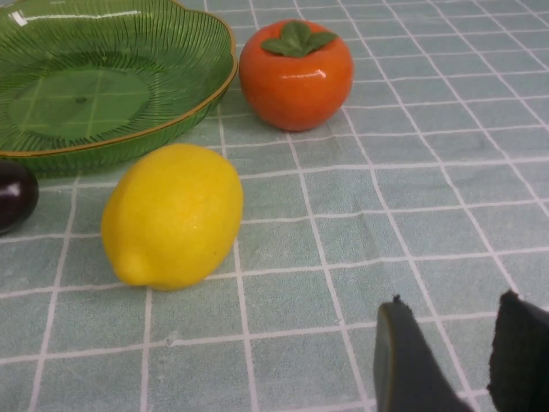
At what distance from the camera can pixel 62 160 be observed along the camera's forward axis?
12.06 inches

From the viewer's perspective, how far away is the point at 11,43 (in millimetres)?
442

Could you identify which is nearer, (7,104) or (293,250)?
(293,250)

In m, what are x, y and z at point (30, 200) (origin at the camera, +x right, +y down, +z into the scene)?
(-0.135, -0.003, 0.281)

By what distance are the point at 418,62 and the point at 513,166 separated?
151 mm

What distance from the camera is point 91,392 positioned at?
22.5 centimetres

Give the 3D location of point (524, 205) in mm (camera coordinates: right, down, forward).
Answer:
(152, 0, 326)

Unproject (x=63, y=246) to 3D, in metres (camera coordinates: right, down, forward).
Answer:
(-0.119, 0.023, 0.289)

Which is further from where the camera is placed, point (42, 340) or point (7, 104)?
point (7, 104)

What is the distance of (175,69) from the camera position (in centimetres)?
43.9

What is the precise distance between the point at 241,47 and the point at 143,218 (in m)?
0.292

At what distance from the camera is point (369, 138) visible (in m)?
0.374

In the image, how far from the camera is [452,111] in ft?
1.324

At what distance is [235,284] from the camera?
27.2 cm

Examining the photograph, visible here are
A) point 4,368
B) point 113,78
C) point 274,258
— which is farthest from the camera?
point 113,78

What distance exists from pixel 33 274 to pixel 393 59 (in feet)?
1.134

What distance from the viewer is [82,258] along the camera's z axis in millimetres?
283

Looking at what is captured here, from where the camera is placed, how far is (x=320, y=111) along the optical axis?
0.356 m

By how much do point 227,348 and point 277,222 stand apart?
90mm

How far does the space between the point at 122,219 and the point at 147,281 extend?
0.031 meters

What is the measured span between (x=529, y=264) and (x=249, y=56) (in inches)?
8.56

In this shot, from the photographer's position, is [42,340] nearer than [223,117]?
Yes

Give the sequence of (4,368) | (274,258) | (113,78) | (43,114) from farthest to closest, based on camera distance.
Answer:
(113,78)
(43,114)
(274,258)
(4,368)
